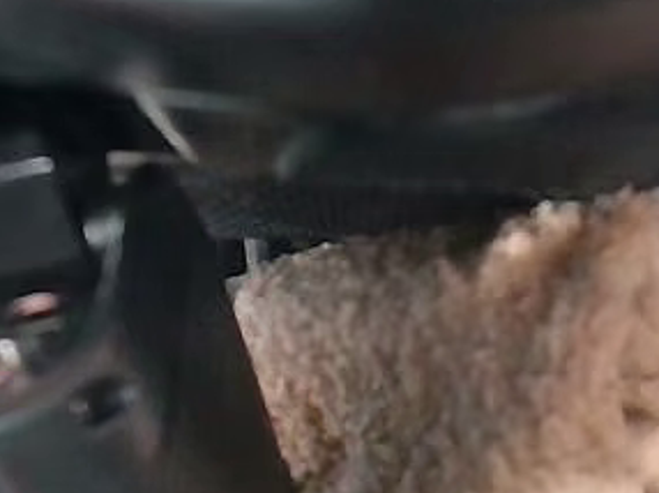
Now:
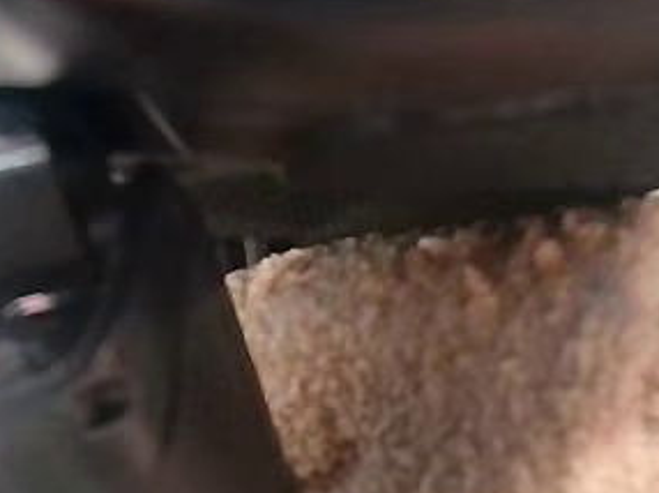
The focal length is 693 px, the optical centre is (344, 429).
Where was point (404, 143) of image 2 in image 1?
on the gripper
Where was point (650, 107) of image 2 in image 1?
on the gripper
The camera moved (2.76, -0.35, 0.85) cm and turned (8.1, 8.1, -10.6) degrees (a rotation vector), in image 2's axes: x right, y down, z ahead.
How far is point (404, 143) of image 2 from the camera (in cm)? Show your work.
In image 1: it moves with the camera, so can't triangulate
Estimated depth ≈ 6.0 cm
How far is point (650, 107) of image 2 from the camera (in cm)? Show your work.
In image 1: it moves with the camera, so can't triangulate
Estimated depth ≈ 5.6 cm
